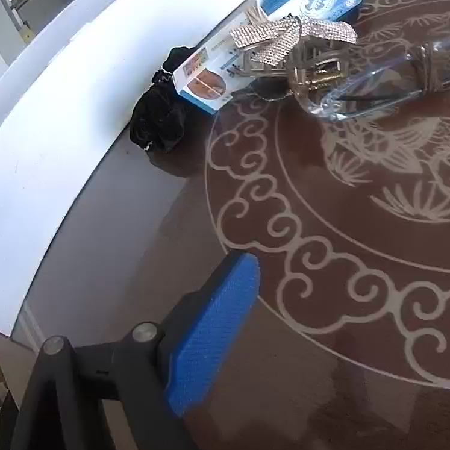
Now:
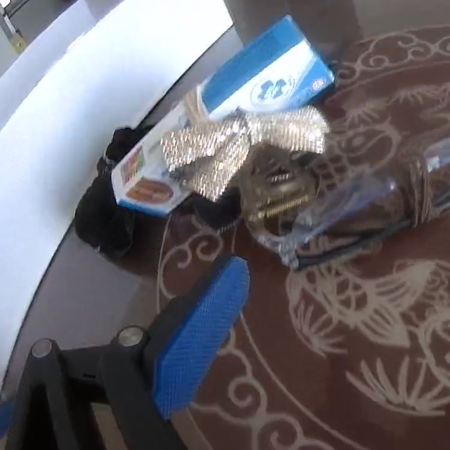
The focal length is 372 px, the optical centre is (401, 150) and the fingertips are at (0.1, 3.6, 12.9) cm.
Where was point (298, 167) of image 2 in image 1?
[337, 50]
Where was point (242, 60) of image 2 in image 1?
out of view
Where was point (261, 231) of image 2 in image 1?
[305, 98]
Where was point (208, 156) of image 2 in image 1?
[269, 39]
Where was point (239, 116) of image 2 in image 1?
[292, 17]
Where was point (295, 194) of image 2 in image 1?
[332, 72]
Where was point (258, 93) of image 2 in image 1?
[305, 3]
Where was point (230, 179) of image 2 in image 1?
[285, 55]
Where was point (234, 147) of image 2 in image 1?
[288, 35]
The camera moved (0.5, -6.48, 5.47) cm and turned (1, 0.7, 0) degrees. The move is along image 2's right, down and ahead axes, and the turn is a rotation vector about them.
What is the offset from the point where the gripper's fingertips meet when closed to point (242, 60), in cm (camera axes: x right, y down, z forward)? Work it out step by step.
Same point in image 1: out of view, so can't triangulate
Estimated depth ≈ 16.5 cm
Right of the camera ≈ -7.7 cm
Down from the camera ≈ -4.3 cm
Offset = (right, down, depth) − fingertips = (-7.7, -4.3, 16.5) − (0.1, 3.6, 12.9) = (-7.8, -7.9, 3.6) cm
Between the fingers? no
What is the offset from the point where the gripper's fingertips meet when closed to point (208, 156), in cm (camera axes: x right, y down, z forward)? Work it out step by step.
Same point in image 1: (269, 39)
Lens distortion: too large to triangulate
Estimated depth ≈ 15.1 cm
Right of the camera ≈ -8.7 cm
Down from the camera ≈ 0.3 cm
Offset = (right, down, depth) − fingertips = (-8.7, 0.3, 15.1) − (0.1, 3.6, 12.9) = (-8.8, -3.3, 2.2) cm
Between the fingers? no
